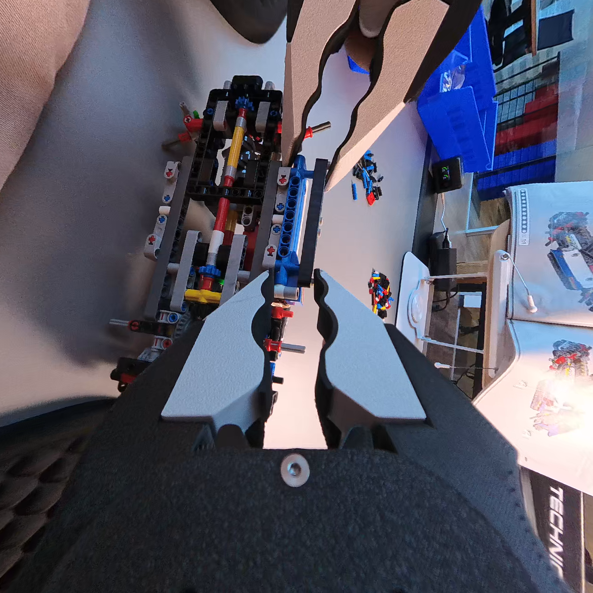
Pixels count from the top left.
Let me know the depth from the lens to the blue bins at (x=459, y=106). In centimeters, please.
51.7 centimeters

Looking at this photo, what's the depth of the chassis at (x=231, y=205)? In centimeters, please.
17.7 centimeters

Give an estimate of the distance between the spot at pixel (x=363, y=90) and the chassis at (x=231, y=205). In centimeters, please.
37.6 centimeters

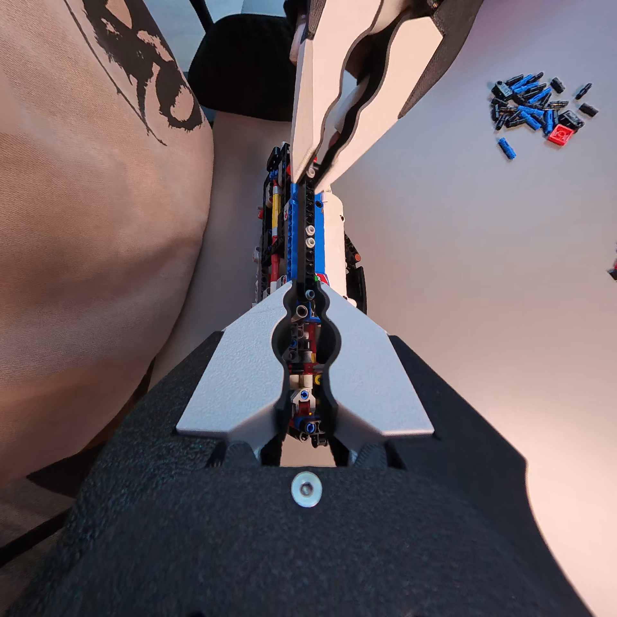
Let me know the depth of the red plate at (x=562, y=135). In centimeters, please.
25.4 centimeters

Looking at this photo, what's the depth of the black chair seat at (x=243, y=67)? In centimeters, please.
30.8 centimeters

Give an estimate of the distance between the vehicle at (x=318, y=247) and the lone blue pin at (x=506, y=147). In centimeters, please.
24.2 centimeters

